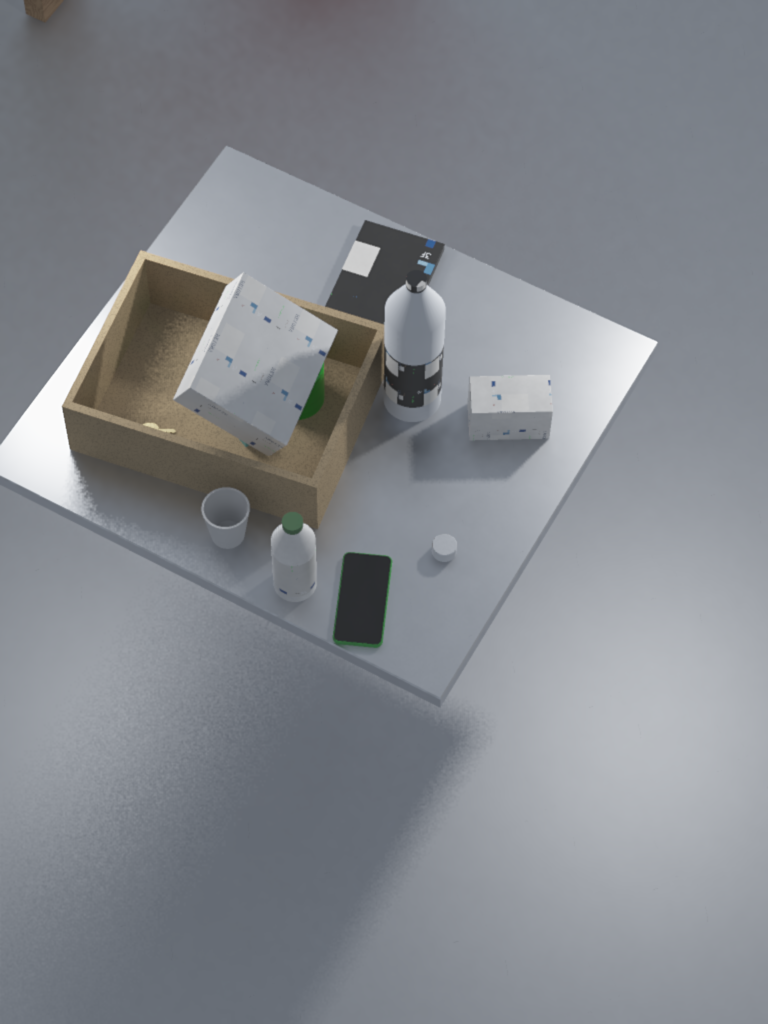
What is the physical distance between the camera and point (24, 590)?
4.484 meters

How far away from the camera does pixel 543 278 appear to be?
4843 millimetres

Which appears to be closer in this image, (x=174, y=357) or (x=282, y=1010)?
(x=174, y=357)

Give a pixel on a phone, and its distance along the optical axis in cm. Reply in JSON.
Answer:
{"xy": [362, 599], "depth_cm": 362.0}

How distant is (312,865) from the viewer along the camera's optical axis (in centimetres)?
422.3

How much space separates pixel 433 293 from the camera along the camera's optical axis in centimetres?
357.9

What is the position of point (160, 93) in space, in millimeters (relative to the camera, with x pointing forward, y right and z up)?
(5065, -454, 849)

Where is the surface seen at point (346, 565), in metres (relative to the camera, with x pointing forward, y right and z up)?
(3.648, -0.055, -0.078)

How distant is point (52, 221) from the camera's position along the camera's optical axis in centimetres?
490.0

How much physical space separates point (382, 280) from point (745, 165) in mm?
1349

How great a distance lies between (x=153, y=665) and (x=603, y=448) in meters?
0.935

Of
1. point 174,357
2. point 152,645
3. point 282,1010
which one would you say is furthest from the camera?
point 152,645

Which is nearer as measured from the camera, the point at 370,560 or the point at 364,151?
the point at 370,560

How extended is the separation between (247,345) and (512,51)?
173.8cm

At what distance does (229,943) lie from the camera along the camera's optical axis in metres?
4.152

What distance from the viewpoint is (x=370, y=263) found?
12.842ft

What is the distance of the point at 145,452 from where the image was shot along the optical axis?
3677 millimetres

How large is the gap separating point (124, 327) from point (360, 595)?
22.27 inches

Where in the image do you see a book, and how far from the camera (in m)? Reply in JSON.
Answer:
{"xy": [381, 269], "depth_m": 3.909}
